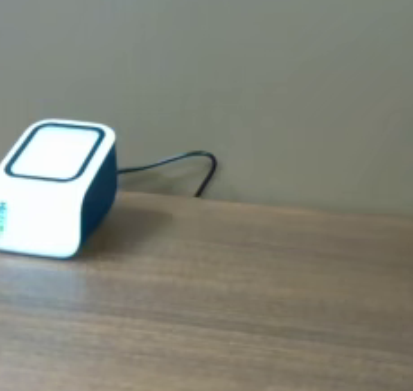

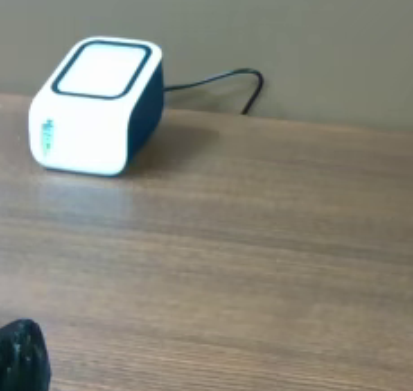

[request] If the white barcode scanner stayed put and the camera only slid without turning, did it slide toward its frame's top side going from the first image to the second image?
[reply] no
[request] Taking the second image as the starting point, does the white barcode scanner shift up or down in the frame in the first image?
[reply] down
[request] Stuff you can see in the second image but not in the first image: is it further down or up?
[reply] down
